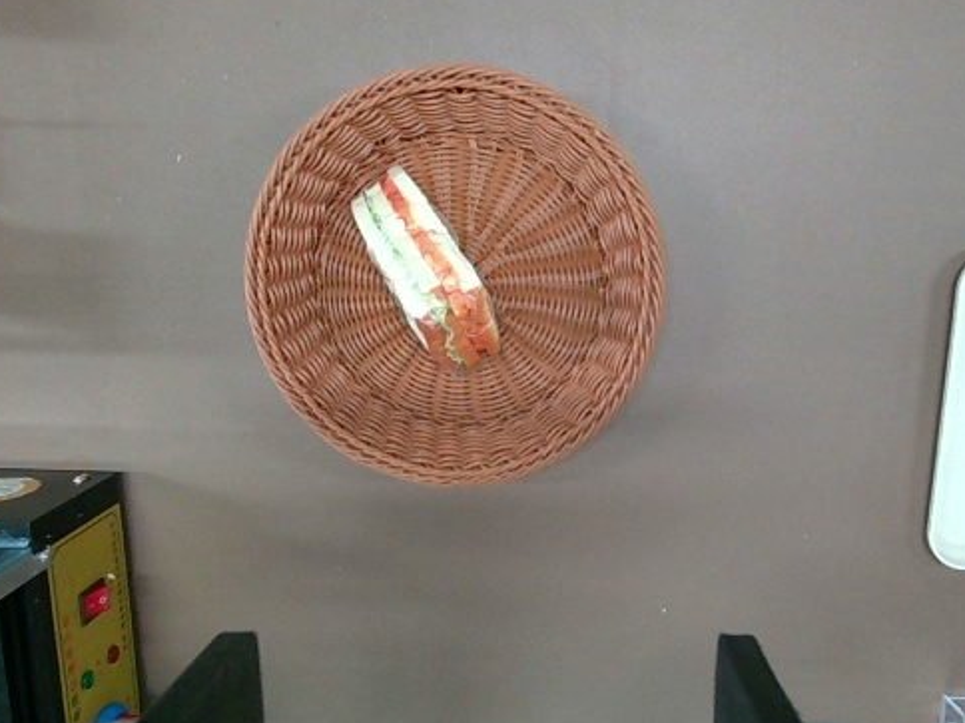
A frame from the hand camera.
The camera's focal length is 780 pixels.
Is the sandwich located at (x=429, y=269) positioned on the right or on the left of the basket located at (x=587, y=391), as seen in the image? -> Left.
up or down in the image to move the gripper away from the sandwich located at (x=429, y=269)? -> Down.
To reach the sandwich located at (x=429, y=269) in this image, which way should the basket located at (x=587, y=391) go vertically? -> Up.
